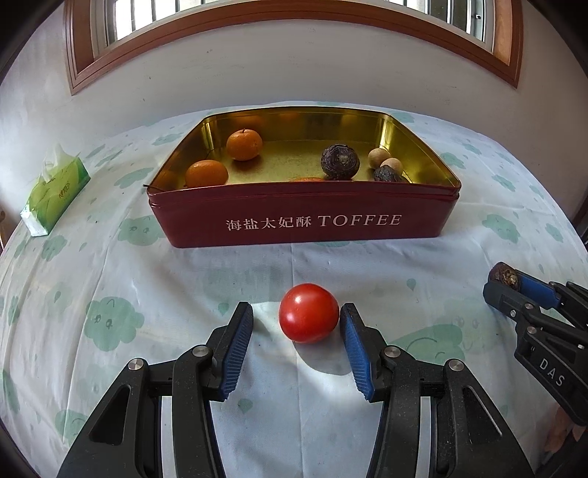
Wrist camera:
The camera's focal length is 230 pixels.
Considering only the image's vertical axis, the way the round red tomato seen at [309, 309] lies from the dark wrinkled fruit seen at [340, 161] is down.
Pushing the round red tomato seen at [309, 309] to the dark wrinkled fruit seen at [340, 161] moves it, in depth from the camera, farther
